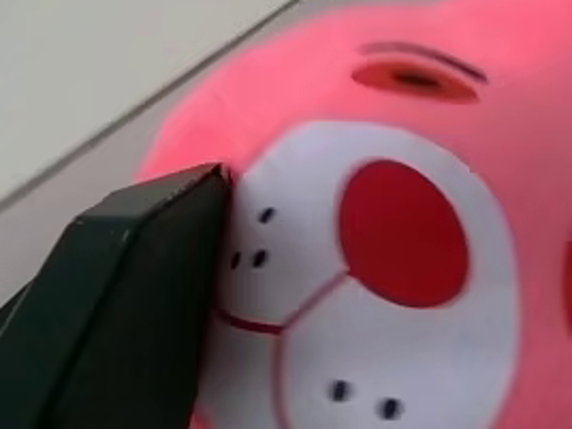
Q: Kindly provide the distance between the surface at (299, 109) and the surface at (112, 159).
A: 68 mm
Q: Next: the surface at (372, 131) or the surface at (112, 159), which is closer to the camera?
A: The surface at (372, 131)
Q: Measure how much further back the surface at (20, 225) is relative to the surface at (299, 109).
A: 59 mm
